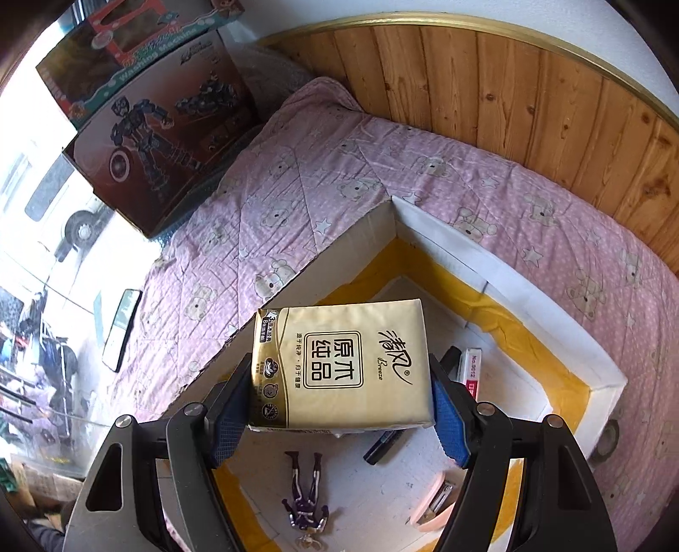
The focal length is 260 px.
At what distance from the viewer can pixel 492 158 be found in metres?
0.332

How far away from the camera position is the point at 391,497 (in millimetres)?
184

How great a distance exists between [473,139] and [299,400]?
0.468m

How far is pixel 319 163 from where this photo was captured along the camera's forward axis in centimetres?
42.4

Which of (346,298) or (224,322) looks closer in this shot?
(346,298)

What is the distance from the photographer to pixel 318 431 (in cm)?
9.0

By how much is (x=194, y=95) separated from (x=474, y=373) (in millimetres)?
722

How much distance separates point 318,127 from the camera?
0.457 metres

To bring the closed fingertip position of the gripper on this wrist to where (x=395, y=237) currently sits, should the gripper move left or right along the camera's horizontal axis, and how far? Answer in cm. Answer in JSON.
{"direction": "right", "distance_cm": 4.6}

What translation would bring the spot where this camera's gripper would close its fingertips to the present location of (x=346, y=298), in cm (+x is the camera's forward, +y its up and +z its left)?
(9.9, 2.7, -0.5)

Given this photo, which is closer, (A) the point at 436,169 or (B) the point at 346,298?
(B) the point at 346,298

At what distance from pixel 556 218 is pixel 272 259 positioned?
1.346 feet

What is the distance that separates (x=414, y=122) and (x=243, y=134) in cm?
44.2

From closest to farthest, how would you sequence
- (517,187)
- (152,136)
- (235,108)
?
(517,187) < (152,136) < (235,108)

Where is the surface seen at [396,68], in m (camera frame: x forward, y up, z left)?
(0.327, 0.382, -0.099)

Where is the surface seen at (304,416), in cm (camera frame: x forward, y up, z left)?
(8.8, -4.8, 1.3)

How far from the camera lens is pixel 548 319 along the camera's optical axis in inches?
4.98

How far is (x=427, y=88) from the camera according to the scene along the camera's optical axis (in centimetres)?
32.9

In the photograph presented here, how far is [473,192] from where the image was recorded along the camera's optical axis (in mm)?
314

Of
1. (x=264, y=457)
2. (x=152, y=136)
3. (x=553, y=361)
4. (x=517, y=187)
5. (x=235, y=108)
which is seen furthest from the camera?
(x=235, y=108)

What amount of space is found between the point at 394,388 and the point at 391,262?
0.169 meters

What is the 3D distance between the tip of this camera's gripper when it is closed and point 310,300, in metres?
0.073

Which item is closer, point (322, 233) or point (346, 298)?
point (346, 298)

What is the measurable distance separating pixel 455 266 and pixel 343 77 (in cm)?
48.6

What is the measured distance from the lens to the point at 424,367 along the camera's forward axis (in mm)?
95

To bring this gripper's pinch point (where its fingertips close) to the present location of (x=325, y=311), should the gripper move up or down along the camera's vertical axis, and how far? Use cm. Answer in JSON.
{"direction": "up", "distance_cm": 2.7}

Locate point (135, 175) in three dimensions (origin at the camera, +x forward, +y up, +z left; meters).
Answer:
(0.403, 0.246, 0.448)
